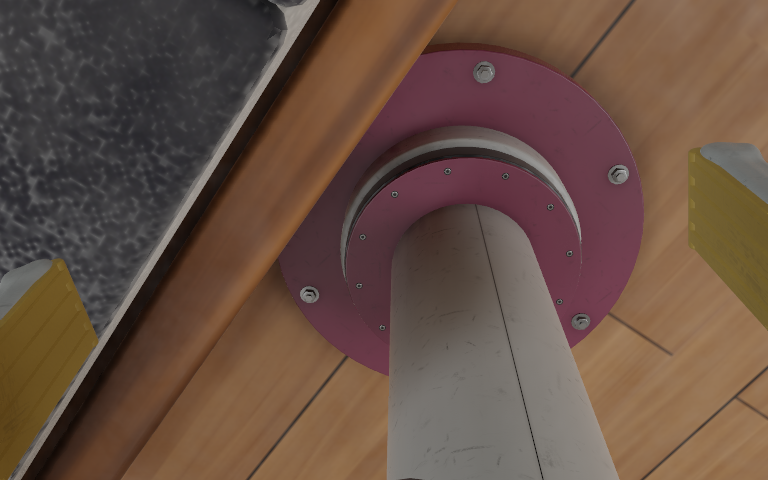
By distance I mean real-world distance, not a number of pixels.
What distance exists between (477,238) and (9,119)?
52.5cm

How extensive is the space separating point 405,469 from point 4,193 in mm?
319

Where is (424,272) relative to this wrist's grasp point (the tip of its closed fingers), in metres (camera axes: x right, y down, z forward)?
(0.042, 0.030, 0.545)

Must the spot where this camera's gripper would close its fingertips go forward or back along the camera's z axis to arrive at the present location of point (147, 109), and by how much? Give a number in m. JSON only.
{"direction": "forward", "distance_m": 0.109}

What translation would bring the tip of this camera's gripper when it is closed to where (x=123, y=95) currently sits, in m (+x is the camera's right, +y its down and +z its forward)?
(-0.097, -0.057, 0.107)

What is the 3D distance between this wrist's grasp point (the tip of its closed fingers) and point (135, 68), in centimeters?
15.2

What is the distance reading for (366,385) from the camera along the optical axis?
1.113 metres

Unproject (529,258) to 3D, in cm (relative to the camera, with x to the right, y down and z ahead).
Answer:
(15.1, 1.9, 76.0)

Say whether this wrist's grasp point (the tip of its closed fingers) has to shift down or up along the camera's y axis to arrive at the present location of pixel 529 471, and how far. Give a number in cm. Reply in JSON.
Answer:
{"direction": "down", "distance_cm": 13.9}

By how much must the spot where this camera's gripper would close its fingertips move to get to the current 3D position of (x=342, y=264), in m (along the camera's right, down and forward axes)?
(-0.050, 0.028, 0.742)

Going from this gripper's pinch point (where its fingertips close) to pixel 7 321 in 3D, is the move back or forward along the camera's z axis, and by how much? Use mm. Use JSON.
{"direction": "back", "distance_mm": 24}

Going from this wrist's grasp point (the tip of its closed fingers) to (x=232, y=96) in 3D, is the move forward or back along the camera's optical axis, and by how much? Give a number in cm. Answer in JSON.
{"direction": "forward", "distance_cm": 10.8}

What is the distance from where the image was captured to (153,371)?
2.124 feet

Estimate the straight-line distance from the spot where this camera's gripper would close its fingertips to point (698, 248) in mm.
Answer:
73

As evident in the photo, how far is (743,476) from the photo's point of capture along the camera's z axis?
117.5 centimetres

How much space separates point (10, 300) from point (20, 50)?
155 millimetres

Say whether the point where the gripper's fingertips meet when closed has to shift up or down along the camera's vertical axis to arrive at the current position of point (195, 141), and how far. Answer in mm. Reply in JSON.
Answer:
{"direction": "up", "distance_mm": 41}

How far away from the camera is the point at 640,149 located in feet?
3.105

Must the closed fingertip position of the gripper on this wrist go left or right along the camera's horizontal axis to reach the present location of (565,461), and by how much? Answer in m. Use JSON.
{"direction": "right", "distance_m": 0.116}

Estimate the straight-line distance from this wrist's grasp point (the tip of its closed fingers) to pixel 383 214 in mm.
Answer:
668
